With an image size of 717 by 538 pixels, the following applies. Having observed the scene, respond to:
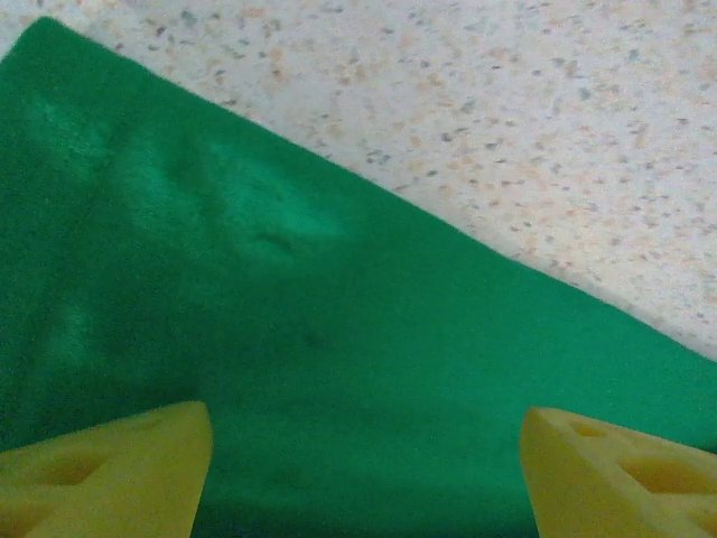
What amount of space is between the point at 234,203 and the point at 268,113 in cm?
2.4

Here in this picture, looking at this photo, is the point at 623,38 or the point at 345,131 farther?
the point at 623,38

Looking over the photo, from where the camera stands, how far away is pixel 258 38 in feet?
0.343

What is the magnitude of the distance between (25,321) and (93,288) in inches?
0.56

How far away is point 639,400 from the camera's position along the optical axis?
173mm

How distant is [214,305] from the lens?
10.6 centimetres

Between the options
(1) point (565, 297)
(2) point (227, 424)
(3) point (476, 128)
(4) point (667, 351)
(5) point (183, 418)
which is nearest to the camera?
(5) point (183, 418)

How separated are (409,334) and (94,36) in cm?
10.6

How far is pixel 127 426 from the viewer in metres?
0.077

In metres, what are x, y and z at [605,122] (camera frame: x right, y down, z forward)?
(0.085, -0.050, 0.149)

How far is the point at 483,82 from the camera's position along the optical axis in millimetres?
129

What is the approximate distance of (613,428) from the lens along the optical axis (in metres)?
0.078

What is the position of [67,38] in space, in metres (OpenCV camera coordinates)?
(-0.060, -0.048, 0.089)

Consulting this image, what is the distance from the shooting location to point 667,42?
6.06 inches

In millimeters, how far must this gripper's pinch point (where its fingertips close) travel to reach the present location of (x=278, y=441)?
33

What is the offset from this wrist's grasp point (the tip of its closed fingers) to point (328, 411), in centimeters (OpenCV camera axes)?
(-0.9, 0.5, 2.7)

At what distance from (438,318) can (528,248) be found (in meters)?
0.041

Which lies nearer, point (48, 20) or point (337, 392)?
point (48, 20)

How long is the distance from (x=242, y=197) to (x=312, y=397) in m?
0.055

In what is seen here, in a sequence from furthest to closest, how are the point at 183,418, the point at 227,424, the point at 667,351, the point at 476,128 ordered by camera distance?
the point at 667,351 > the point at 476,128 > the point at 227,424 > the point at 183,418

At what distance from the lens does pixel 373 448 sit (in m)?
0.127

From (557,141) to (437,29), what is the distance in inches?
2.14

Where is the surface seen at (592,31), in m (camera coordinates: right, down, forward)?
(0.076, -0.077, 0.141)

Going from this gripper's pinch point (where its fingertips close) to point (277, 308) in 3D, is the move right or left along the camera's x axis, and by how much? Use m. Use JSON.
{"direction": "left", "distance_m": 0.022}

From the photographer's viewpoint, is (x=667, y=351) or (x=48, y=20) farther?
(x=667, y=351)

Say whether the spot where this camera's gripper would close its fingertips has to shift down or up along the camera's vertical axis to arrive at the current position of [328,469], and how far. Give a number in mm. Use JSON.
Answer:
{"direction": "down", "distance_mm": 22}

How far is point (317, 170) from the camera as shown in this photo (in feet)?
0.369
